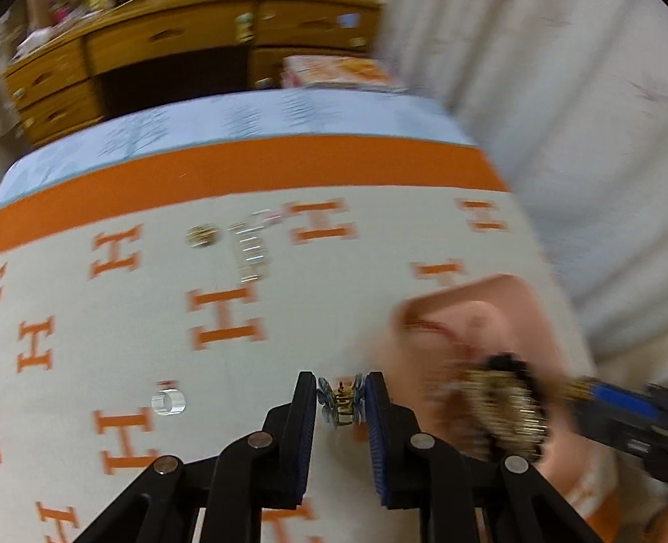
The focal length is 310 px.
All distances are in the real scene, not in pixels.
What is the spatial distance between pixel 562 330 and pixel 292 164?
31.3 centimetres

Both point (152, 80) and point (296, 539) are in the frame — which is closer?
point (296, 539)

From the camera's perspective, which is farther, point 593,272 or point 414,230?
point 593,272

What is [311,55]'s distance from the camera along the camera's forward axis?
2.453 feet

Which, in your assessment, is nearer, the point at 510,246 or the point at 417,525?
the point at 417,525

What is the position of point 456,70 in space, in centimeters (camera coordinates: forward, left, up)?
(51.8, -25.6, 43.6)

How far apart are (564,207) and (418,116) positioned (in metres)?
0.239

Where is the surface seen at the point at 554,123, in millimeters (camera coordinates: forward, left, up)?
(299, -289, 207)

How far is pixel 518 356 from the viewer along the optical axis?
0.217 m

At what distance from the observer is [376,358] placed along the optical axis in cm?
20.1

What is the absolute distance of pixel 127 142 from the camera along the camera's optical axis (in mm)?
272

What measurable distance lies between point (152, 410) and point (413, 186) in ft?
0.959

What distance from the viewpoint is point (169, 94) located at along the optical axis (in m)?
0.754

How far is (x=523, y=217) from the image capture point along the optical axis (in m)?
0.311

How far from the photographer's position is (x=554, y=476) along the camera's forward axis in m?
0.163

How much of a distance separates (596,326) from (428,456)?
0.377m

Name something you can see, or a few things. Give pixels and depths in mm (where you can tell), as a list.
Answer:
- tray (518, 306): 214 mm
- gold clasp (339, 408): 118 mm
- white curtain (588, 114)
- blanket (85, 345): 166 mm
- silver chain (251, 250)
- wooden desk (176, 44)

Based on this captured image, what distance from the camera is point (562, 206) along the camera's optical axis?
33.9cm
